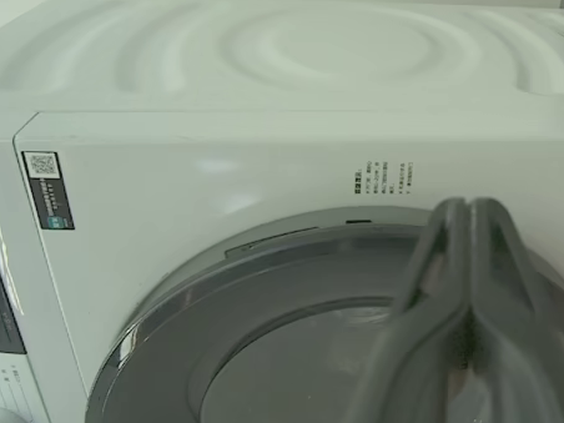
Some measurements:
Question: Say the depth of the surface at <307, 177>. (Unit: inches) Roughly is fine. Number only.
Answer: 19

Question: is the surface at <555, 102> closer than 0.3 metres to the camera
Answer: No

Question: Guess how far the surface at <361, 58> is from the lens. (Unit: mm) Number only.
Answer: 578

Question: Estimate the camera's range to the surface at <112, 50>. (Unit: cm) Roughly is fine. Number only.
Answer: 62

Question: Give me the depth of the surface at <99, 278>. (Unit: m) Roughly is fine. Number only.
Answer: 0.52

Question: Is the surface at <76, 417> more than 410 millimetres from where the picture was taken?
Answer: Yes

